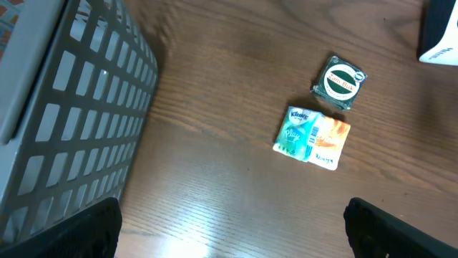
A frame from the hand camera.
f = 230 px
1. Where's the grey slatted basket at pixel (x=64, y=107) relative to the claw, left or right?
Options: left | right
left
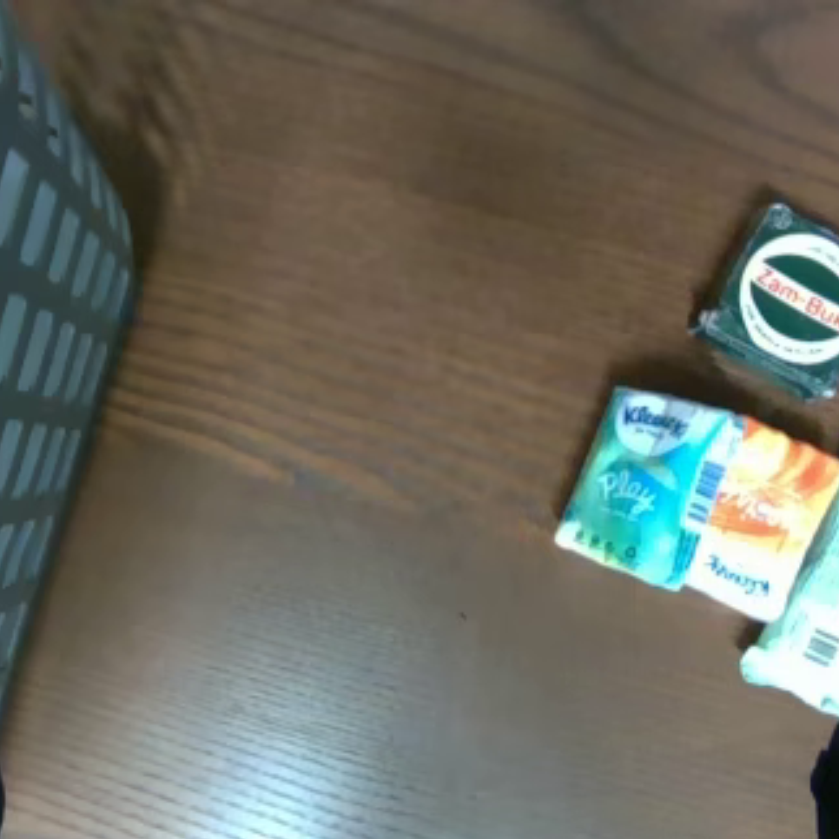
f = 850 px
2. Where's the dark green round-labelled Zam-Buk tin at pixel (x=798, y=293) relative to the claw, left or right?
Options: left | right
right
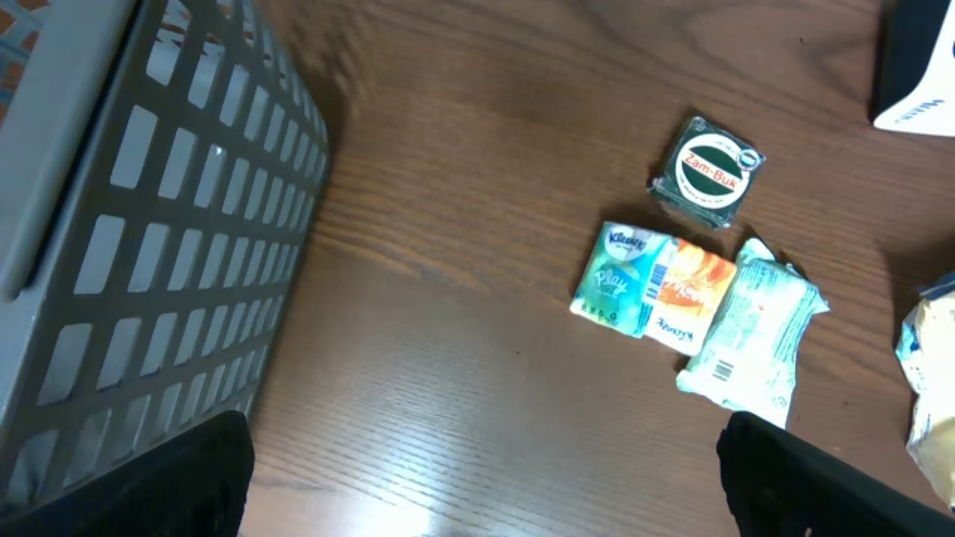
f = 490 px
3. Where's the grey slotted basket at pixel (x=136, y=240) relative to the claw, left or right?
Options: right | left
left
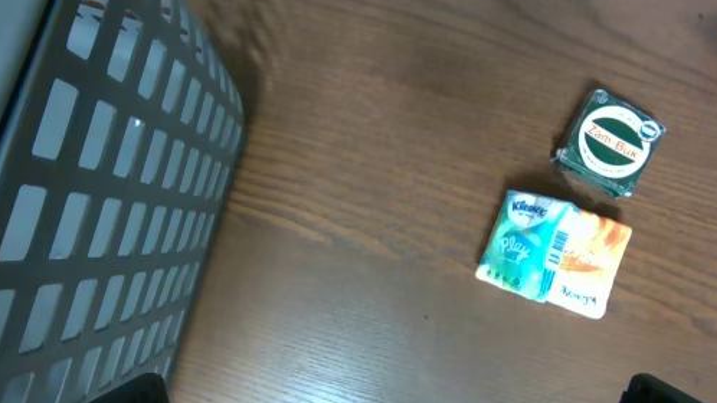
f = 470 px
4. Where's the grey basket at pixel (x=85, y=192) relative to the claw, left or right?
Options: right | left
left
